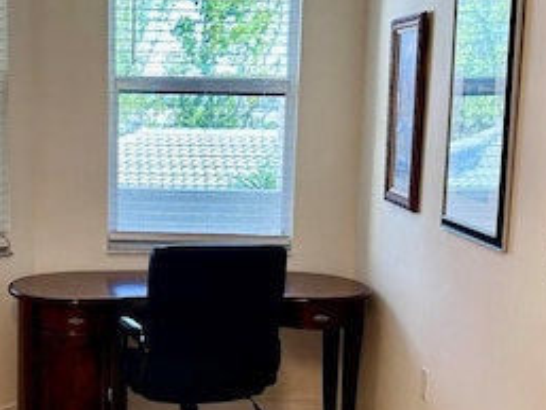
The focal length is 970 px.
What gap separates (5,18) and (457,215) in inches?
83.1

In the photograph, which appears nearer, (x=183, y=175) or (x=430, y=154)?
(x=430, y=154)

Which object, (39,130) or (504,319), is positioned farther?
(39,130)

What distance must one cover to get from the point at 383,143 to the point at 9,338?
180 cm

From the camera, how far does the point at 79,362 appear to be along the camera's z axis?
11.9ft

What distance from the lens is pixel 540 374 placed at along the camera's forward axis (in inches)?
95.8

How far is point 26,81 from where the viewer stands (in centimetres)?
411

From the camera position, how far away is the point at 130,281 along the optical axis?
3.95m

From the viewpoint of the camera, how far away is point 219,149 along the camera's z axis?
14.2ft

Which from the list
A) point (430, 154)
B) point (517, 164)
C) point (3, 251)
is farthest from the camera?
point (3, 251)

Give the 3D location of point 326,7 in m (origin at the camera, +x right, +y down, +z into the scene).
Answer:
(0.22, -0.84, 4.30)

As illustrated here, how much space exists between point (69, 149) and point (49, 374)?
1070mm

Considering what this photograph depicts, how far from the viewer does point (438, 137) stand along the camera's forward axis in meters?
3.32

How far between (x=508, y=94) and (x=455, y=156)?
454 millimetres

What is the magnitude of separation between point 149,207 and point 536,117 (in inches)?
85.0

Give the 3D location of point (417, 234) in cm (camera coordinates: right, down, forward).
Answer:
(50, 11, 350)

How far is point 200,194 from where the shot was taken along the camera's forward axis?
171 inches

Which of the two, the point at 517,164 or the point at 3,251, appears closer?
the point at 517,164

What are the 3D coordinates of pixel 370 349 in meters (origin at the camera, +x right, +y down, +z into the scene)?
(0.40, 0.61, 4.08)

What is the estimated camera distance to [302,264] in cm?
440

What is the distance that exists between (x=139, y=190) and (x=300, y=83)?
845 millimetres

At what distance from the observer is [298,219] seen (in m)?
4.38

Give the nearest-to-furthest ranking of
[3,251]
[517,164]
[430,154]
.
[517,164] → [430,154] → [3,251]
